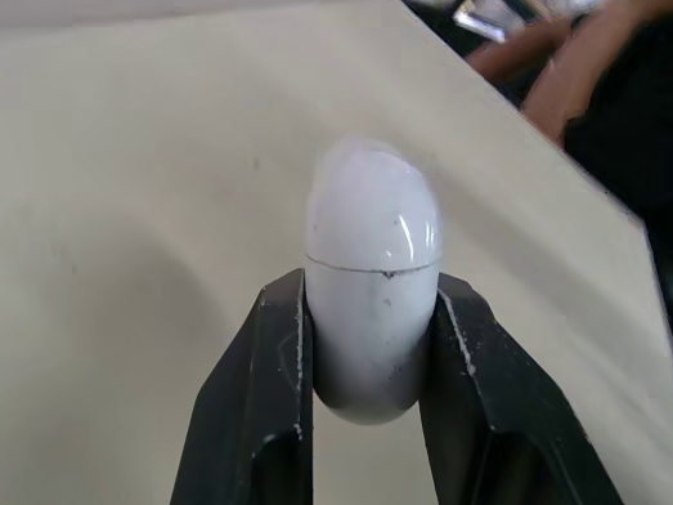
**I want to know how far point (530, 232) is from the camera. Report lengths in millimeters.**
373 mm

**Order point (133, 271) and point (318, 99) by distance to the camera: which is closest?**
point (133, 271)

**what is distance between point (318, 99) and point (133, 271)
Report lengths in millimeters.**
182 mm

